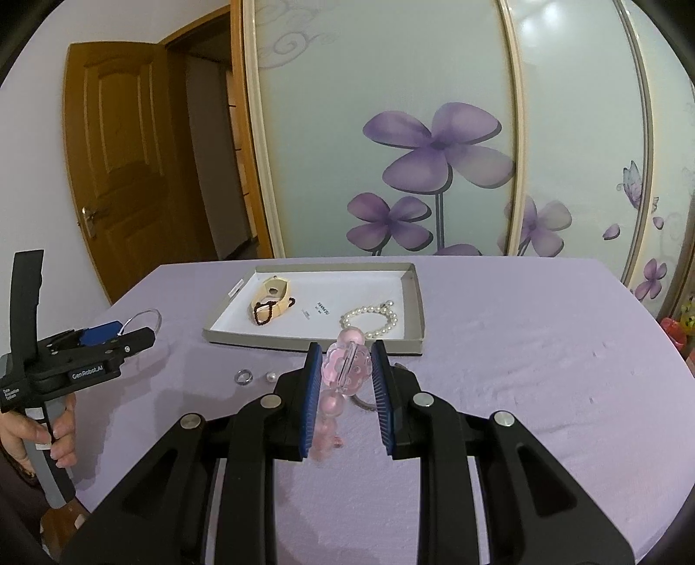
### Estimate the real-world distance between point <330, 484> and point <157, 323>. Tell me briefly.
About 39.7 cm.

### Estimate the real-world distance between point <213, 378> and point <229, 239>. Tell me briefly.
About 233.4 cm.

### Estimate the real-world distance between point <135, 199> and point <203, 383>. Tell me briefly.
About 144.4 cm.

